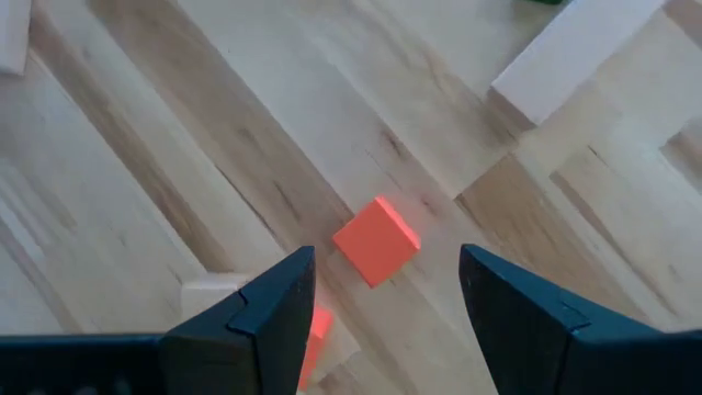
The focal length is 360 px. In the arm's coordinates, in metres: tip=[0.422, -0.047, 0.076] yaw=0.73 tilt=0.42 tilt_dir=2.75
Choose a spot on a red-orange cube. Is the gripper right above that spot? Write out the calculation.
Red-orange cube: pixel (376, 240)
Where the gripper would land: (403, 240)
Gap right in the picture ≈ -0.012 m
Gap up in the picture ≈ 0.000 m
Picture right, in the arm's axes = (cos(yaw), sin(yaw)) = (cos(0.73), sin(0.73)) = (0.745, 0.667)
Picture up, in the arm's axes = (-sin(yaw), cos(yaw)) = (-0.667, 0.745)
Move = gap right × picture right + gap up × picture up = -0.012 × (0.745, 0.667) + 0.000 × (-0.667, 0.745) = (-0.009, -0.008) m
New position = tip + move = (0.422, -0.047) + (-0.009, -0.008) = (0.413, -0.055) m
Length of the move = √((-0.009)² + (-0.008)²) = 0.012 m
Lined up (within 0.02 m)? 0.012 < 0.02, so yes
